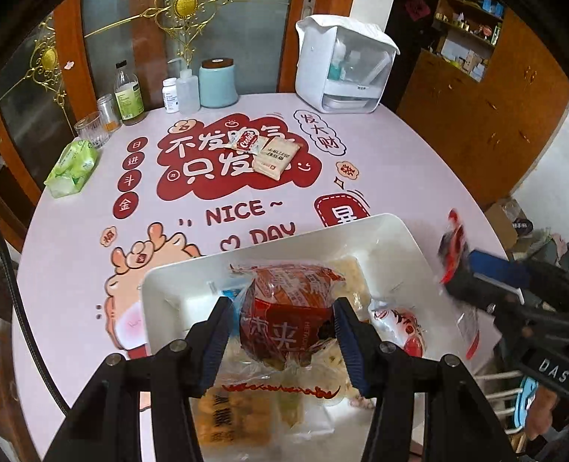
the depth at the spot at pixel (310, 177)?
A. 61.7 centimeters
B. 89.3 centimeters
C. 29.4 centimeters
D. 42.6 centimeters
D
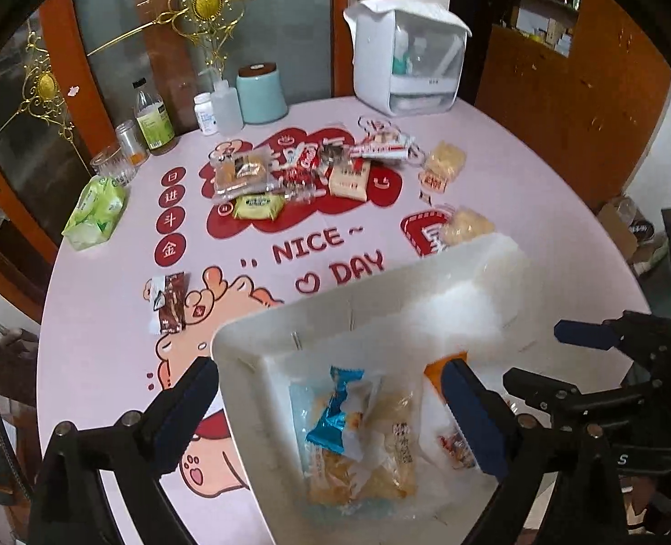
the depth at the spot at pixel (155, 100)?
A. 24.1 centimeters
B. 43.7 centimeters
B
